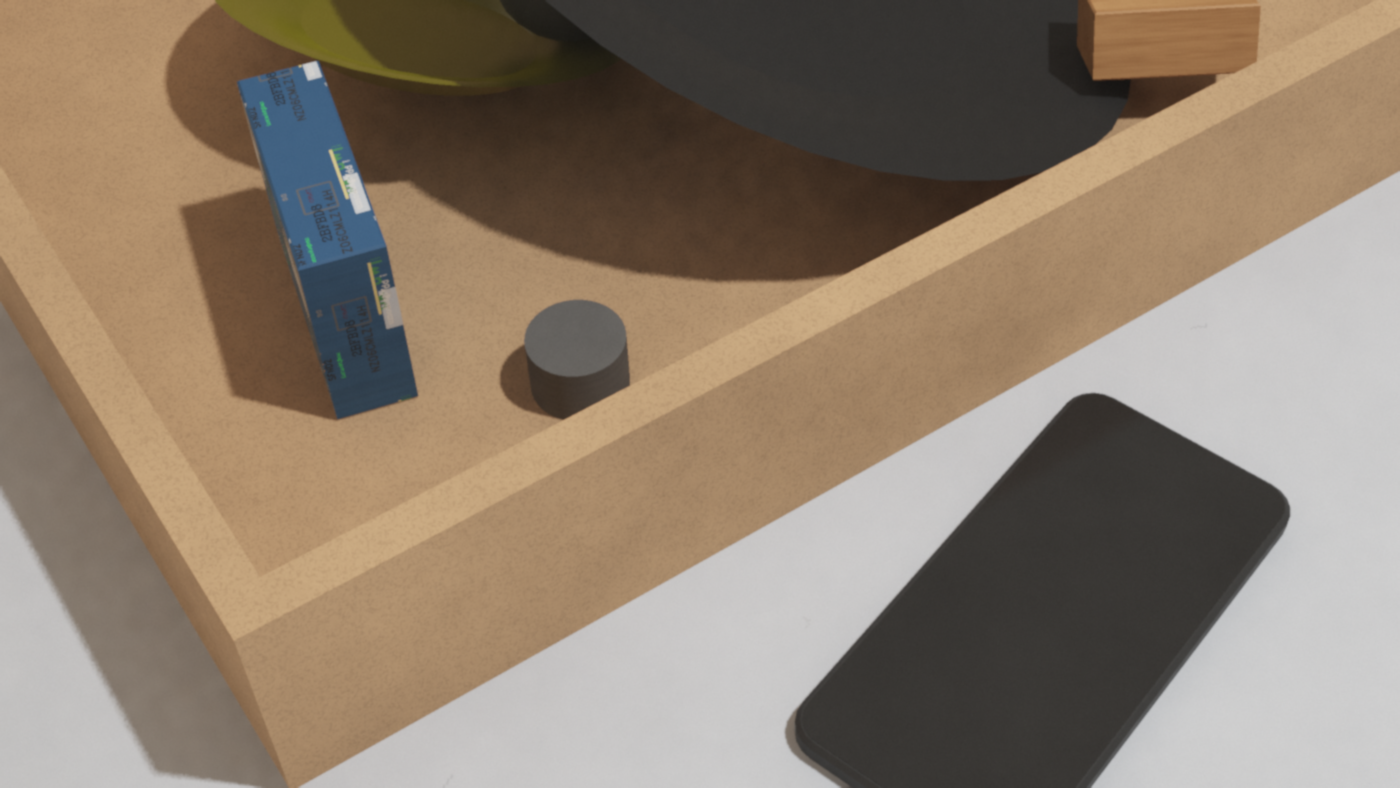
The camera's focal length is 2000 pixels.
What depth would a depth sensor at the camera report for the phone near (1048, 612)? Answer in cm. Return JSON. Answer: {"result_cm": 55.9}
How much distance separates the camera from the cap near (576, 356)? Answer in cm. Return JSON. Answer: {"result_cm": 60.3}
From where the camera sits, does the box near (329, 239) lie nearer than the spot at (1036, 62)? Return JSON. Answer: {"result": true}
